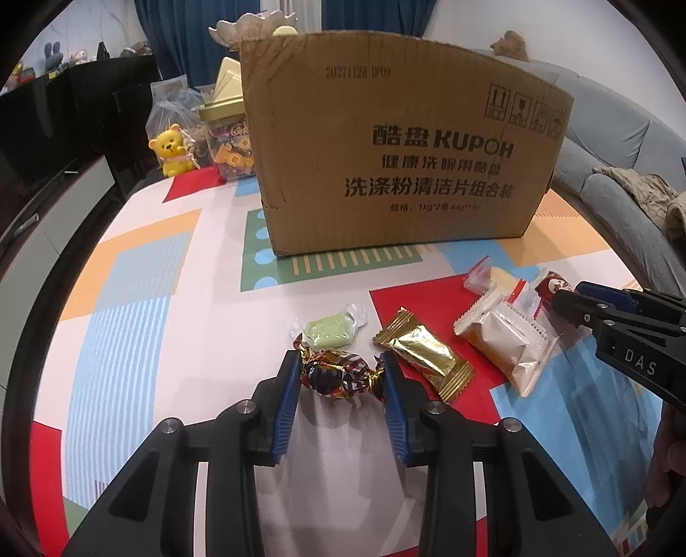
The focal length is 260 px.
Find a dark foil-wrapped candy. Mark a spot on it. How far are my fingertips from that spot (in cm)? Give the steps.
Where the fingertips would meet: at (339, 360), depth: about 13.1 cm
Dark foil-wrapped candy: at (337, 374), depth: about 10.3 cm
Ahead = object depth - fingertip depth = 10.3 - 13.1 = -2.8 cm
Right of the fingertips: about -0.1 cm
Down from the fingertips: about -0.1 cm
Total distance = sqrt(ahead^2 + right^2 + down^2) = sqrt((-2.8)^2 + (-0.1)^2 + (-0.1)^2) = 2.8 cm
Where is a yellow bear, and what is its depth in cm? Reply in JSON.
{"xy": [167, 144], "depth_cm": 29.0}
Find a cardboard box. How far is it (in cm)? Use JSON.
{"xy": [382, 138], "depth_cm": 12.8}
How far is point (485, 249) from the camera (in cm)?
19.9
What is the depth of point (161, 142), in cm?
28.5
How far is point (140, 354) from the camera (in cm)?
13.9
